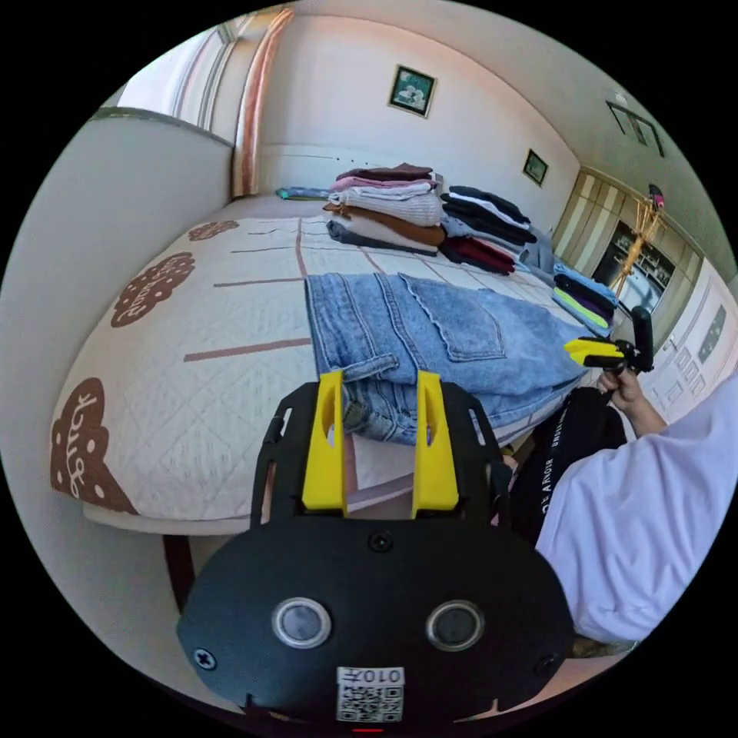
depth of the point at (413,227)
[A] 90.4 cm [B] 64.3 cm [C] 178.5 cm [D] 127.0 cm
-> B
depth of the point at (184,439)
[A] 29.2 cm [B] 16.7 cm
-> B
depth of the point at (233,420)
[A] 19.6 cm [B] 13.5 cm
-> A
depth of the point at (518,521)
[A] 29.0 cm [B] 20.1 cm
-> A
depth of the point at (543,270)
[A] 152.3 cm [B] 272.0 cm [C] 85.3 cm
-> B
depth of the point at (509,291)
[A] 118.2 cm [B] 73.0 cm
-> B
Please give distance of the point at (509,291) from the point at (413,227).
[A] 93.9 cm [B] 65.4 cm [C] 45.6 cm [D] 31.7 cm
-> C
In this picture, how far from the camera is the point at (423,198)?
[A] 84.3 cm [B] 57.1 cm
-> B
